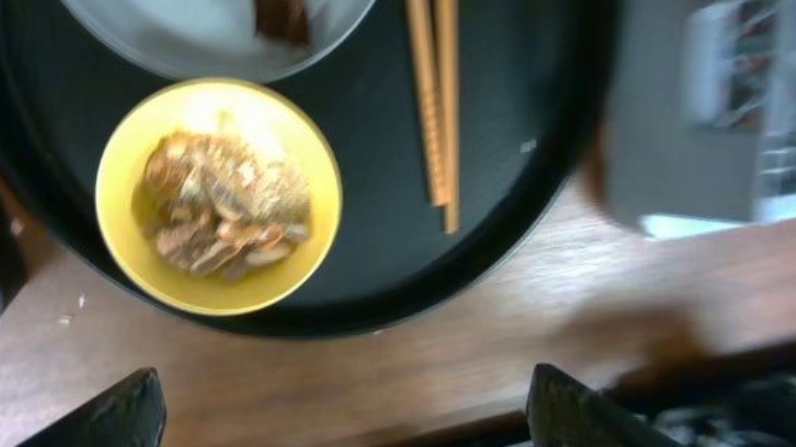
- What is the fingertip distance to the pale grey plate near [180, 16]? Give it in cm. Just the number.
= 23.8
- Across and up/down, how far is the brown wrapper from where the TCP is pointing? Give it in cm.
= left: 3.6, then up: 7.3
- Left/right offset of the round black tray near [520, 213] with respect to the end effector? Give it in cm.
= right: 11.3
- Where is the yellow bowl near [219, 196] left-right relative to the gripper fingers, and how far? Give it in cm.
= left: 7.4
- How far does the hand need to go straight ahead to be even with the brown wrapper? Give it in cm. Just the number.
= 19.4
- After a 30 cm push forward along its pointing axis, is the end effector still shy of the round black tray? Yes or no?
= no
